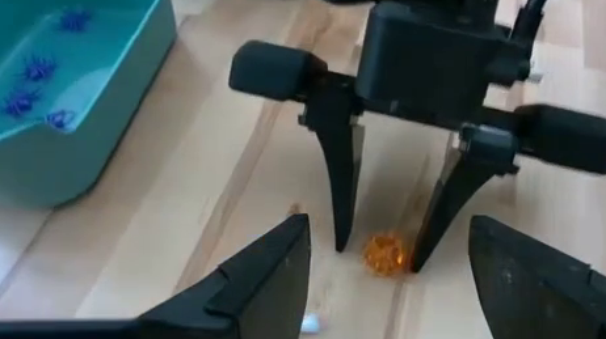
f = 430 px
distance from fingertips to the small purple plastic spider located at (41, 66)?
My estimate: 329 millimetres.
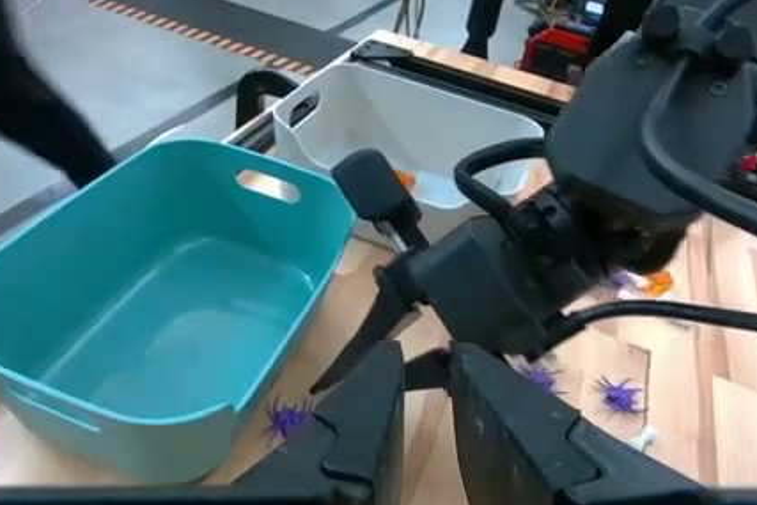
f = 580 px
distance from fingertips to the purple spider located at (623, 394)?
My estimate: 315 millimetres.
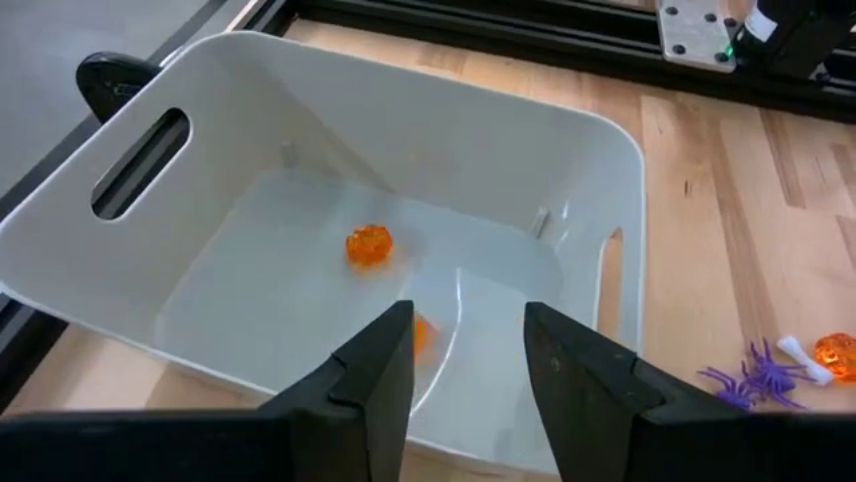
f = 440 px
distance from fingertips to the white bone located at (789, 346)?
My estimate: 197 millimetres.
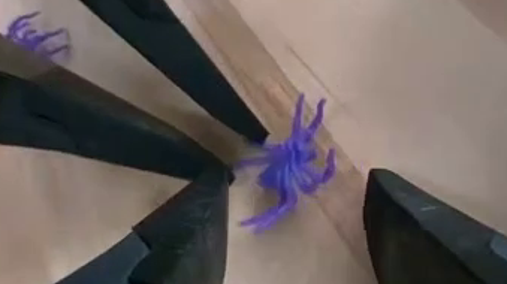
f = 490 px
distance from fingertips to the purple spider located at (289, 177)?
My estimate: 12 millimetres.
